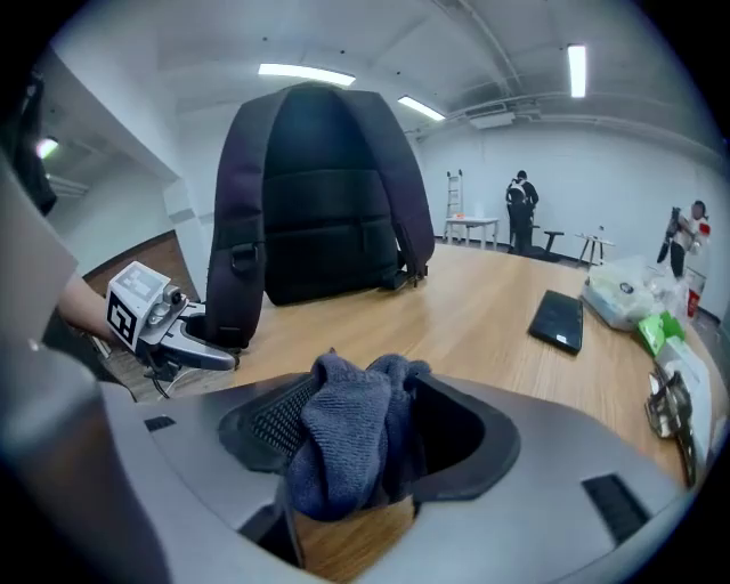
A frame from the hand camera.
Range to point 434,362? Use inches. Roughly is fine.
7 inches.

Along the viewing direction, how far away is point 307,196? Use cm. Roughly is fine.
27 centimetres.

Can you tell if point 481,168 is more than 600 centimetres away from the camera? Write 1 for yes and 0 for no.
0

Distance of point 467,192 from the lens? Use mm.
3631 millimetres.

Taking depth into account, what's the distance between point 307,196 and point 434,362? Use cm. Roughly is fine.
31 centimetres.

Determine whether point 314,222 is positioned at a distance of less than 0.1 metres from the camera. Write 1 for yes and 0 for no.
0

